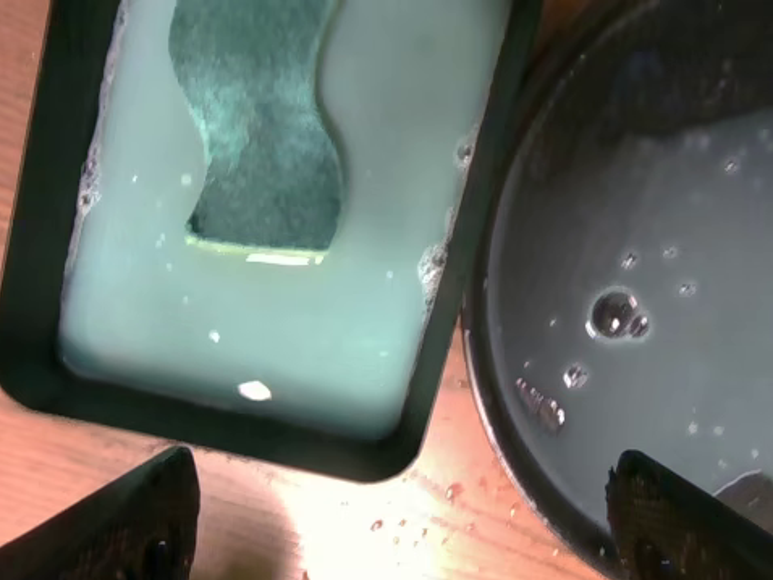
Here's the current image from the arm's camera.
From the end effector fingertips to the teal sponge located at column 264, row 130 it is 17 centimeters.
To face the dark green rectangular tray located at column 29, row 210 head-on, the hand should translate 16 centimeters to the left and 1 centimeter up.
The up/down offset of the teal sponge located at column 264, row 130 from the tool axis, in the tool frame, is 4 centimeters up.
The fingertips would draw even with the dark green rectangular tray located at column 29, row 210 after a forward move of 14 centimeters.
